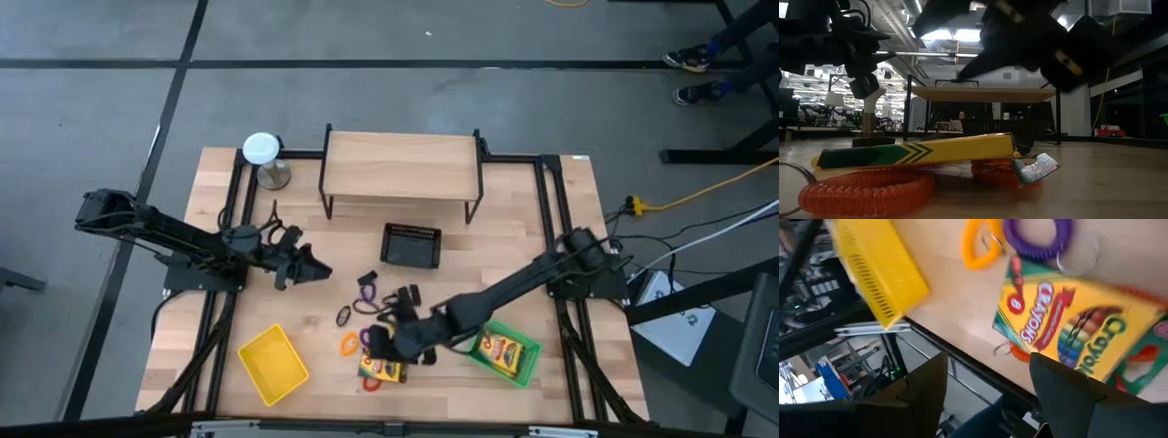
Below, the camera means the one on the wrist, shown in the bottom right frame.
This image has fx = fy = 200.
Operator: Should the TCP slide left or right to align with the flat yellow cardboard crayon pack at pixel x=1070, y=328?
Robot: Easy: right.
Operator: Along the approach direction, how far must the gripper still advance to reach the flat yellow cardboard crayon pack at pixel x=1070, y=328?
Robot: 30mm.
